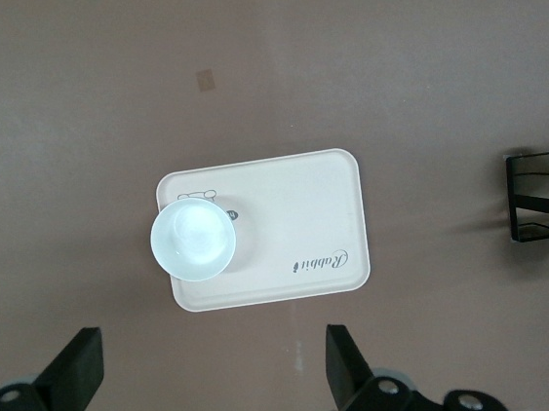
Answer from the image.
The white bowl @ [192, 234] is located 40.6 cm from the end effector's fingertips.
